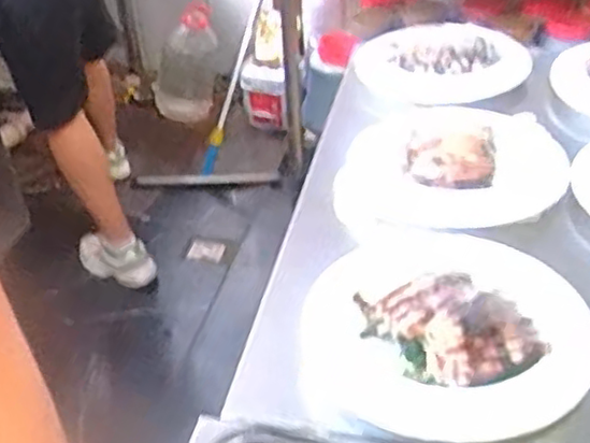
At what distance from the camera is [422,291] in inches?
25.83

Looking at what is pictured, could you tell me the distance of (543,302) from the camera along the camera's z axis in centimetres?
67.0

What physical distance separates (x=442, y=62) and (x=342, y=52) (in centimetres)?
146.1

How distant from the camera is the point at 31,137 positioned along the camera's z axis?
2.274 meters

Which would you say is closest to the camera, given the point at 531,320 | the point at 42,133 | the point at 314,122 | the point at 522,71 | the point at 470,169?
the point at 531,320

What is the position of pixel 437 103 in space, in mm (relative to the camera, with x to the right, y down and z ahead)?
(209, -172, 1091)

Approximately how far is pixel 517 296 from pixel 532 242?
154 mm

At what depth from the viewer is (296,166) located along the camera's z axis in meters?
2.741

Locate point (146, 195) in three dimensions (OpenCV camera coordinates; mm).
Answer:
(-502, -89, 2488)

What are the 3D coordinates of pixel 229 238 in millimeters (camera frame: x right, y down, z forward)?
(-209, 53, 2349)

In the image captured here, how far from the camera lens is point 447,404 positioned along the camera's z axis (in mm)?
576

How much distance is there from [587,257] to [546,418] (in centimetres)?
25.3

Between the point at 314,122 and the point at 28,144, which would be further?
the point at 314,122

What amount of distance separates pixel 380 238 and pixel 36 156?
176.5cm

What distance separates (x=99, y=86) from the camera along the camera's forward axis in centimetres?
247.3

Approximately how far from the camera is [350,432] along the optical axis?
594 millimetres

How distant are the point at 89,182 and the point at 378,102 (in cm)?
117.7

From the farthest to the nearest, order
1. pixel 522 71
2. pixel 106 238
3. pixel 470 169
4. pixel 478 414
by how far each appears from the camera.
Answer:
pixel 106 238, pixel 522 71, pixel 470 169, pixel 478 414

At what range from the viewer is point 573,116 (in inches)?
40.48

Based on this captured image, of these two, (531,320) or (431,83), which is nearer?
(531,320)

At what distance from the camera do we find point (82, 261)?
2092 millimetres

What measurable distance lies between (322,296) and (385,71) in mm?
569
